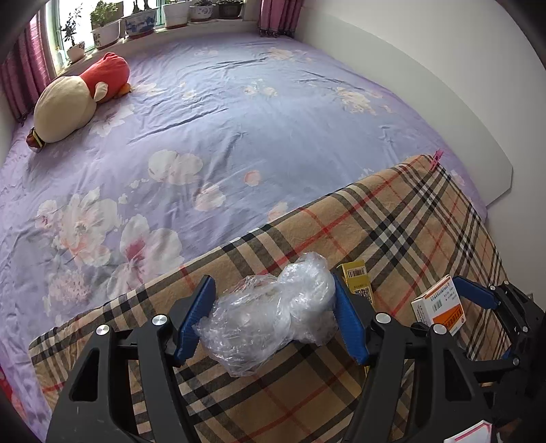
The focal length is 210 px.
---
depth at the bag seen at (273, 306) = 9.4 centimetres
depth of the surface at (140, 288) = 11.8 centimetres
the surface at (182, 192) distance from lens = 44.4 centimetres
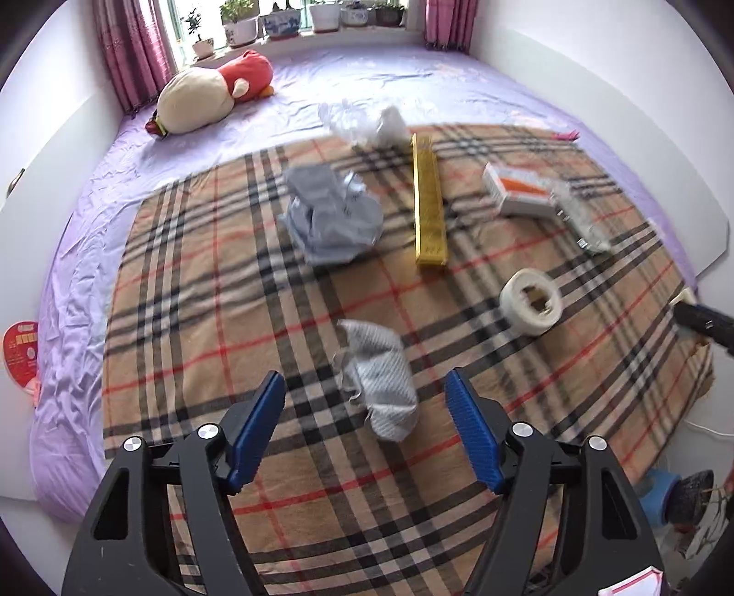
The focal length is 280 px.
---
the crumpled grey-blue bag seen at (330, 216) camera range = 14.5 centimetres
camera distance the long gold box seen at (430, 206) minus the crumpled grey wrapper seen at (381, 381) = 5.4 centimetres
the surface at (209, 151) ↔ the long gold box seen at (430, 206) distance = 82.9 centimetres
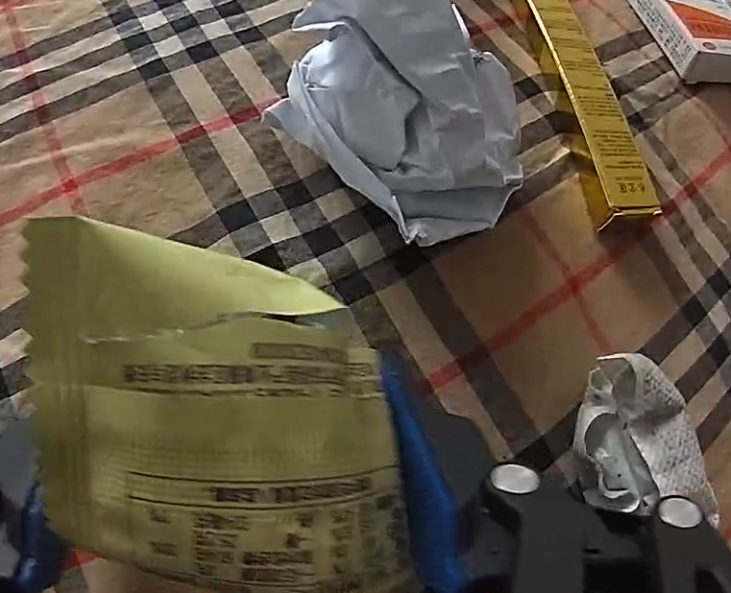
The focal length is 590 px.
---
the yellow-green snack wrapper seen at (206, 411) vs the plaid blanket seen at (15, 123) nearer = The yellow-green snack wrapper
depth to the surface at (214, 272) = 8.2 centimetres
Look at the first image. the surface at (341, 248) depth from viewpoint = 15.2 centimetres
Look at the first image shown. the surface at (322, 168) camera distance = 55.2 centimetres
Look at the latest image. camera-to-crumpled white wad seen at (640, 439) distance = 11.3 centimetres
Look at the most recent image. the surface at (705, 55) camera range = 18.4 centimetres
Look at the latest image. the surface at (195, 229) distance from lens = 13.9 centimetres
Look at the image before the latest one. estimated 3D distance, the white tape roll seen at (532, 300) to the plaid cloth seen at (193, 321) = 21.4 centimetres
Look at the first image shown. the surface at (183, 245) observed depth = 39.4 centimetres
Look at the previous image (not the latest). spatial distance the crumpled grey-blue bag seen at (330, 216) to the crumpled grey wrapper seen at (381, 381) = 8.8 centimetres
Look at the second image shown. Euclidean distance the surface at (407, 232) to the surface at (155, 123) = 113.5 centimetres
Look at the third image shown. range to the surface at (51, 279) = 6.8 centimetres
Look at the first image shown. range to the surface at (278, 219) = 16.0 centimetres
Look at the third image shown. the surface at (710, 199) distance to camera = 17.5 centimetres
